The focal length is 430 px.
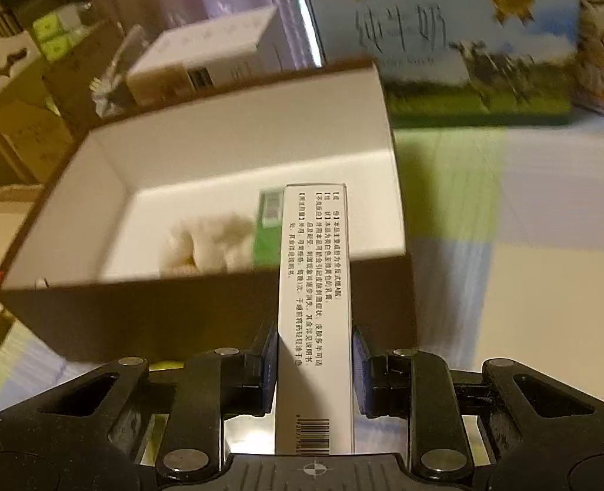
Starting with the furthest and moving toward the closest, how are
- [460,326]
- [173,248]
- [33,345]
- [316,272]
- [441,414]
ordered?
[33,345]
[173,248]
[460,326]
[316,272]
[441,414]

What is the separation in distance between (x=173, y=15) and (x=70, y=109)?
700 millimetres

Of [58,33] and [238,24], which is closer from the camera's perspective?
[238,24]

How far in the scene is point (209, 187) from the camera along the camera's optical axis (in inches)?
19.99

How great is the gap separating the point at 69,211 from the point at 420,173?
0.37 metres

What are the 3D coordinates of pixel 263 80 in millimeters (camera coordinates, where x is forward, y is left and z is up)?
(415, 39, 163)

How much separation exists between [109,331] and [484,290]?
302mm

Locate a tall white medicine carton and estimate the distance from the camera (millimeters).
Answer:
(316, 291), 139 millimeters

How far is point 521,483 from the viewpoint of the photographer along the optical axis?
0.05 m

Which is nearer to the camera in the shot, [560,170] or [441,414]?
[441,414]

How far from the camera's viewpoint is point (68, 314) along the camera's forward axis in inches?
12.22

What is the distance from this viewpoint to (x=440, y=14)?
0.37m

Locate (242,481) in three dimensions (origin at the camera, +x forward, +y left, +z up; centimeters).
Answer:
(5.6, 0.9, -3.3)

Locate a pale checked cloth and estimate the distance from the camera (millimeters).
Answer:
(579, 261), 320 millimeters

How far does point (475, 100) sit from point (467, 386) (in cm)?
42.5

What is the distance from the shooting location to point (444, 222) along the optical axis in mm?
389

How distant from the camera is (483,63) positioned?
0.40 meters

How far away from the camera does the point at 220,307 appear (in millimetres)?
281

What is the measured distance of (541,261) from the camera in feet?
1.09
